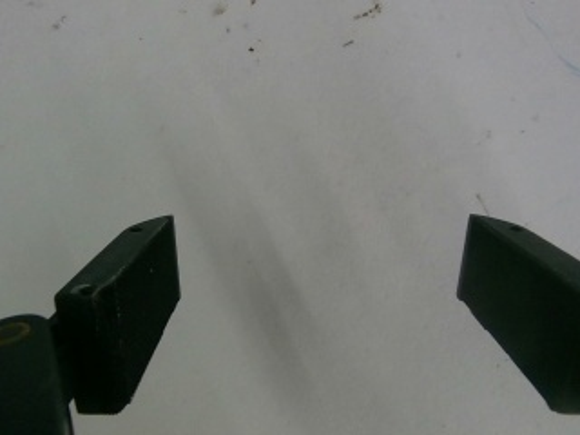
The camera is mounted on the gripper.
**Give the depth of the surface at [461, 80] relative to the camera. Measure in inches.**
6.6 in

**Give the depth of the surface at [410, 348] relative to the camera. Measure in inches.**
6.3 in

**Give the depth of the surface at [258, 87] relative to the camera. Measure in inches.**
6.5 in

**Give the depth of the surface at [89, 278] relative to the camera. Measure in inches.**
2.7 in

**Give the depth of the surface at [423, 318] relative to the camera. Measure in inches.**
6.3 in

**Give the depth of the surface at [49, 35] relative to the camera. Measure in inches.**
6.5 in

